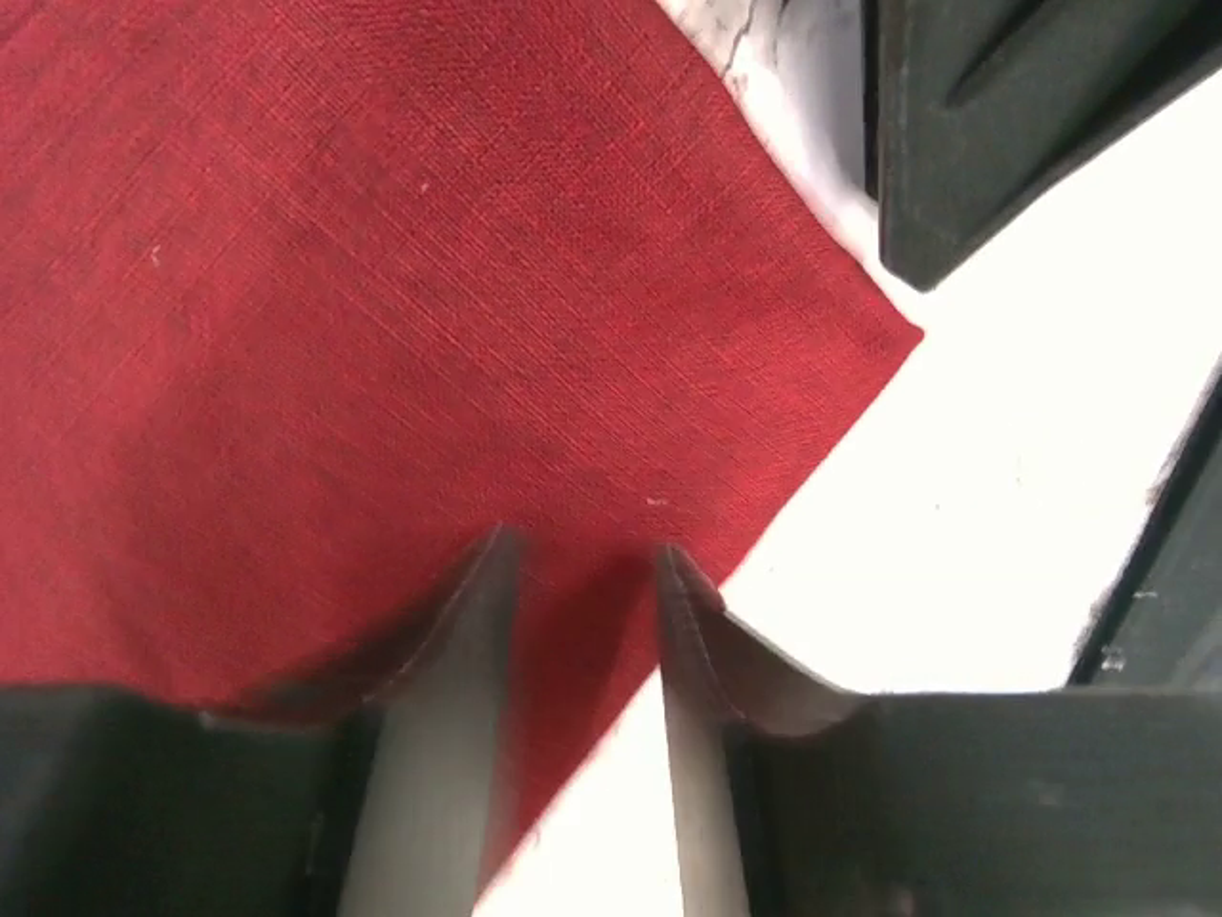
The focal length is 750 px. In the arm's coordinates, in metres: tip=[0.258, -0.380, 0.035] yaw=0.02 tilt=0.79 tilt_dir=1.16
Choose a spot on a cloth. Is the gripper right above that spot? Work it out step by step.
Cloth: at (375, 277)
Spot straight below the gripper: (572, 552)
Error right in the picture ≈ -0.036 m
Error up in the picture ≈ 0.055 m
Picture right, in the arm's axes = (cos(yaw), sin(yaw)) = (cos(0.02), sin(0.02)) = (1.000, 0.020)
Picture up, in the arm's axes = (-sin(yaw), cos(yaw)) = (-0.020, 1.000)
Move = error right × picture right + error up × picture up = -0.036 × (1.000, 0.020) + 0.055 × (-0.020, 1.000) = (-0.037, 0.054) m
Target = tip + move = (0.258, -0.380) + (-0.037, 0.054) = (0.221, -0.326) m
Length of the move = √((-0.037)² + 0.054²) = 0.065 m
Lined up (within 0.02 m)? 0.065 ≥ 0.02, so no
